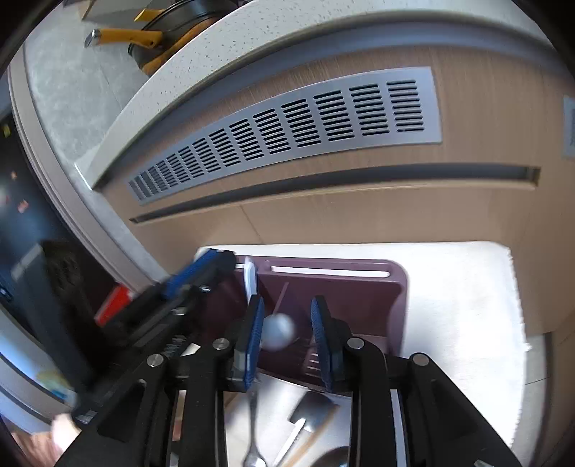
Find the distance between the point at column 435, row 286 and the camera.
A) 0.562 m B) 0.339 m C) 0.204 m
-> C) 0.204 m
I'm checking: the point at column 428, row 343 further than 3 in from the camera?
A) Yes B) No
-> A) Yes
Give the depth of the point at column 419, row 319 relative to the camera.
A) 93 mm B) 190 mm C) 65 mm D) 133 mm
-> B) 190 mm
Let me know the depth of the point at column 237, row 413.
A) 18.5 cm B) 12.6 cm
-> A) 18.5 cm
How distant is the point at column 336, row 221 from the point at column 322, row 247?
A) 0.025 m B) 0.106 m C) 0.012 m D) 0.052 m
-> D) 0.052 m
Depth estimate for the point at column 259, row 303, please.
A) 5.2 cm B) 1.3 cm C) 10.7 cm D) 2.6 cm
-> C) 10.7 cm
